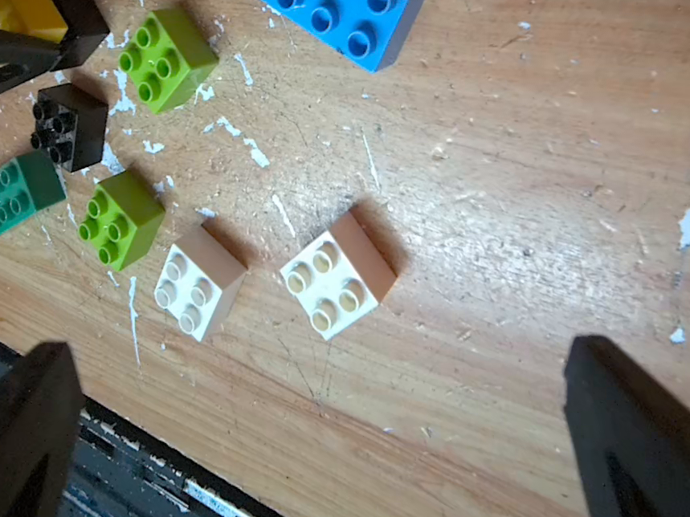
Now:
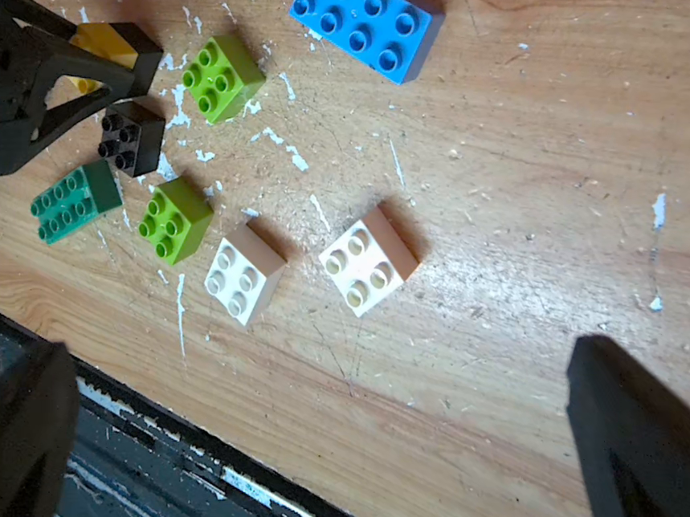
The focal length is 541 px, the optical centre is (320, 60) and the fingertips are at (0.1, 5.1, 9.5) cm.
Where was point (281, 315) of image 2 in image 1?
[243, 326]
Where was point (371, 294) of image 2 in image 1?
[340, 316]
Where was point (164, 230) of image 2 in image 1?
[107, 233]
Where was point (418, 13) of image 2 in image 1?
out of view
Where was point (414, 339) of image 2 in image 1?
[392, 360]
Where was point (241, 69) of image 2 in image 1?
[187, 50]
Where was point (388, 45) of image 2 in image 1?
[358, 25]
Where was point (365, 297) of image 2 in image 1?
[333, 319]
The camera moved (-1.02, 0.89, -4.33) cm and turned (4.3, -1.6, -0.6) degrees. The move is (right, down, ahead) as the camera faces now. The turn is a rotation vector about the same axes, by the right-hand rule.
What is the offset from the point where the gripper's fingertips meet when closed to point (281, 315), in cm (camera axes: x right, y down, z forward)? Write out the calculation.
Same point in image 1: (243, 326)
Lens distortion: small
Corrected for the turn = (243, 326) rotated by (-4.3, 1.6, 0.6) degrees = (252, 377)
Disparity in y = 377 − 315 = 62 px
Pixels from centre = 377 − 60 = 317 px
Depth = (focal length × move down − pixels from centre × move ahead) ÷ disparity = (541 × 0.89 − 317 × (-4.33)) ÷ 62 = (481.49 − (-1372.61)) ÷ 62 = 1854.1 ÷ 62 = 29.9 cm
Right of the camera ≈ -2.1 cm
Down from the camera ≈ 13.1 cm
Offset = (right, down, depth) − fingertips = (-2.1, 13.1, 29.9) − (0.1, 5.1, 9.5) = (-2.2, 8.0, 20.4) cm
Between the fingers? no
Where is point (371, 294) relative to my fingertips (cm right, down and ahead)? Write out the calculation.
Same point in image 1: (340, 316)
Lens distortion: small
Corrected for the turn = (340, 316) rotated by (-4.3, 1.6, 0.6) degrees = (353, 368)
Disparity in y = 368 − 294 = 74 px
Pixels from centre = 368 − 60 = 308 px
Depth = (focal length × move down − pixels from centre × move ahead) ÷ disparity = (541 × 0.89 − 308 × (-4.33)) ÷ 74 = (481.49 − (-1333.64)) ÷ 74 = 1815.13 ÷ 74 = 24.5 cm
Right of the camera ≈ 2.3 cm
Down from the camera ≈ 9.9 cm
Offset = (right, down, depth) − fingertips = (2.3, 9.9, 24.5) − (0.1, 5.1, 9.5) = (2.2, 4.8, 15.0) cm
Between the fingers? no
